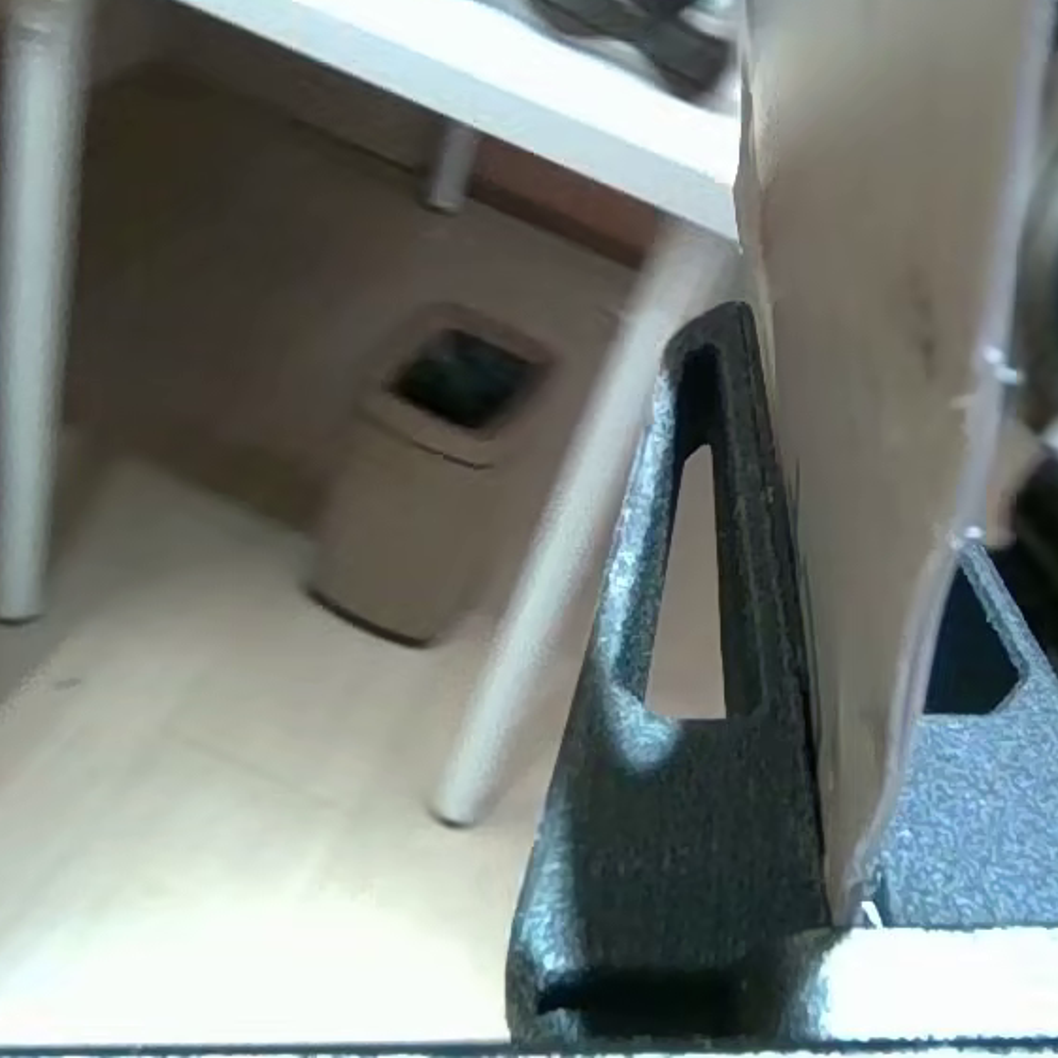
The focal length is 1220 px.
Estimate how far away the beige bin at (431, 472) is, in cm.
127.5
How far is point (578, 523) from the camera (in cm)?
92.2
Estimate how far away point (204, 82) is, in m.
2.037
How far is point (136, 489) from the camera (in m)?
1.321
